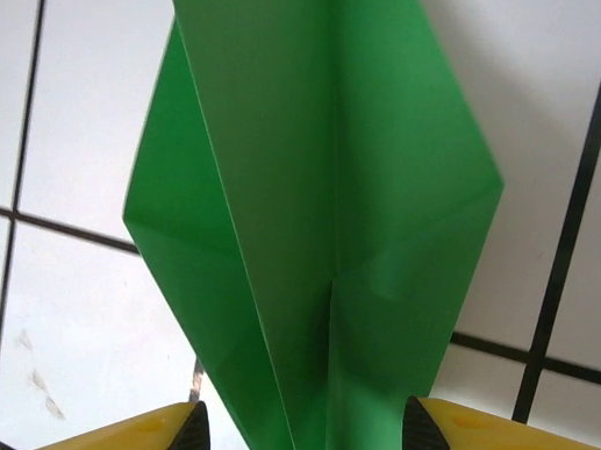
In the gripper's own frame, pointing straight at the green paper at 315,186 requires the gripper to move up.
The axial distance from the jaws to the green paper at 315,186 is 5.2 centimetres.
